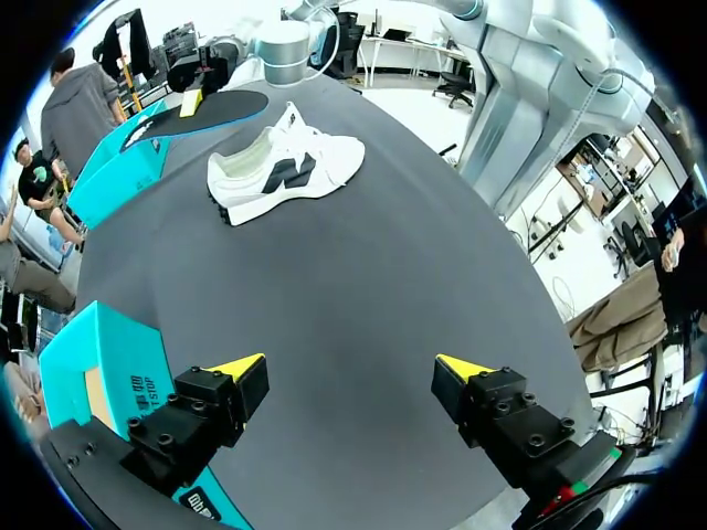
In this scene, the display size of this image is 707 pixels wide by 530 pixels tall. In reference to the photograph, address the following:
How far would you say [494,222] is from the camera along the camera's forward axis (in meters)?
0.40

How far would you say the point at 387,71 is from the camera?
273.4 cm

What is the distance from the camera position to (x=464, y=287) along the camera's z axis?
0.34 m

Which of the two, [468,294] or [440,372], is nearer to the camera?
[440,372]

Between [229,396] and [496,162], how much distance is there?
84.3cm

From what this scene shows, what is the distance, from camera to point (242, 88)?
2.213 feet

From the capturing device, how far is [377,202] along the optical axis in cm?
39.6

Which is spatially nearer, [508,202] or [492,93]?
[492,93]

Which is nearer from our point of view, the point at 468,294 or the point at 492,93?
the point at 468,294

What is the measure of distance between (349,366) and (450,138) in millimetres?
2346

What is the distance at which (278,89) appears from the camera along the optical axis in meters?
0.65

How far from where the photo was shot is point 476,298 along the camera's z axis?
0.33m

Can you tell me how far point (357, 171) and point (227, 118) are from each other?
0.908ft

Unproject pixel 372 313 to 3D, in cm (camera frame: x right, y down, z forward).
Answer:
(2.8, 5.7, 31.0)

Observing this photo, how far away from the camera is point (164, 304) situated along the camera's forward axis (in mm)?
286

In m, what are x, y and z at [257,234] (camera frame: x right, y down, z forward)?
(-0.151, -0.058, 0.352)

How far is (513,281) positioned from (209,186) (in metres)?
0.54

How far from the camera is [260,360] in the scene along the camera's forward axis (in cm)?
9.2

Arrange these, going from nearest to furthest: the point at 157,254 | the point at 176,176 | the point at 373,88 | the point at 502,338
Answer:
1. the point at 502,338
2. the point at 157,254
3. the point at 176,176
4. the point at 373,88

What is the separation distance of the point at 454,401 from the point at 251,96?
368 mm

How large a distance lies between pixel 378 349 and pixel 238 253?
0.25m

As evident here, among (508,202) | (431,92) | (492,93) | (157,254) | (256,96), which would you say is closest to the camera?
(256,96)

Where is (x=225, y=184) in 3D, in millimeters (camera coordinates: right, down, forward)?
(-188, -128, 296)
